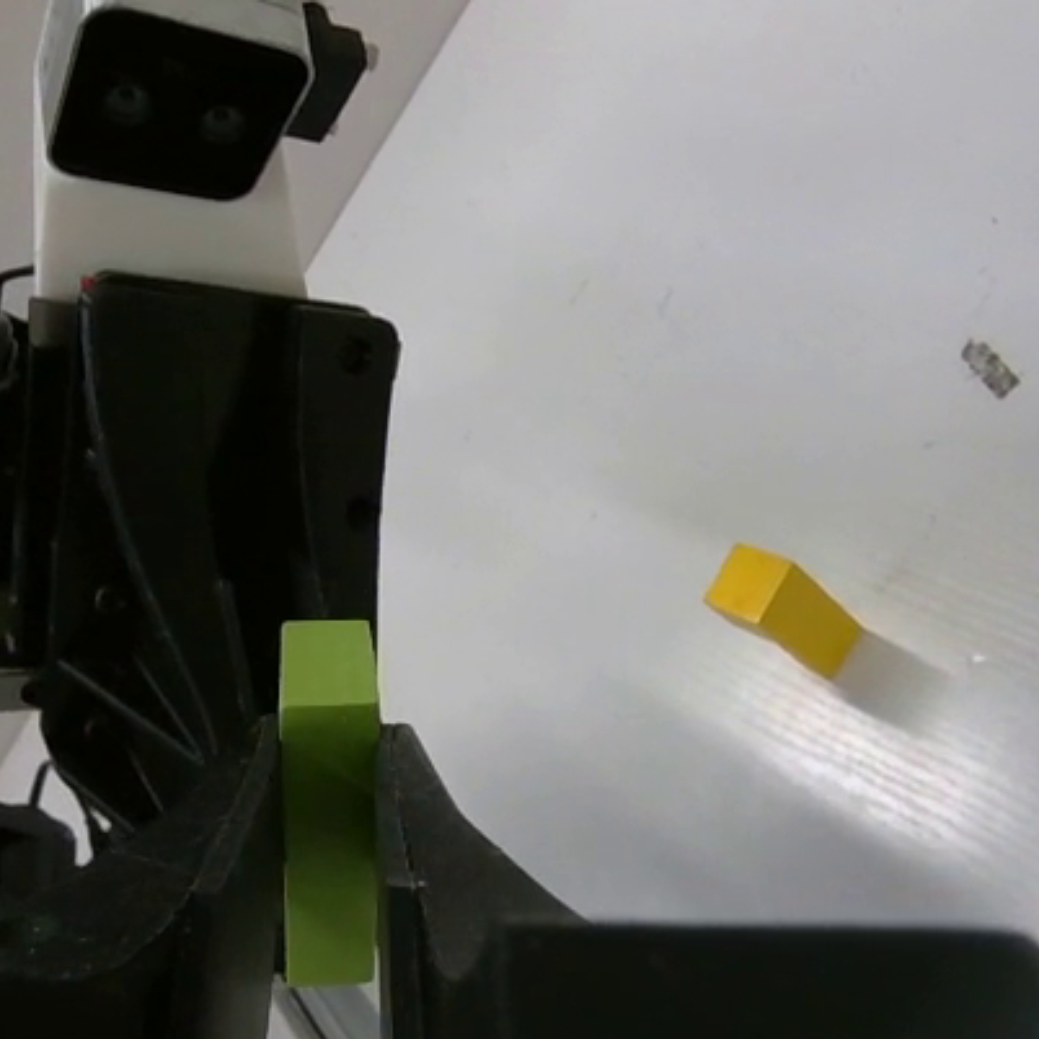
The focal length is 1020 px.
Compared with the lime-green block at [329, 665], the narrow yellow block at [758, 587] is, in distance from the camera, farther.
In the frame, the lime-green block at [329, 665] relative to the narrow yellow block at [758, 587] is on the left.
